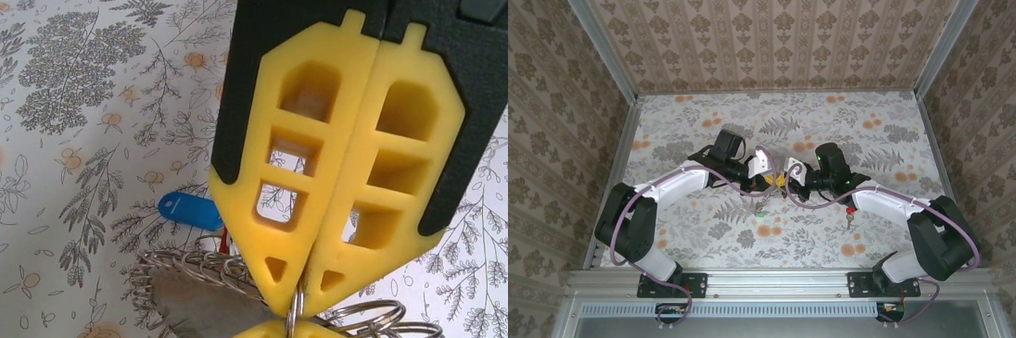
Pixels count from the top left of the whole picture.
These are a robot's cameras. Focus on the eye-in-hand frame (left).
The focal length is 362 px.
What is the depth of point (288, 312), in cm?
8.4
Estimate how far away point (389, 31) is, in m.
0.064
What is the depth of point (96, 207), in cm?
25.0
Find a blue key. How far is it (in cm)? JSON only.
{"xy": [189, 209], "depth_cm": 24.7}
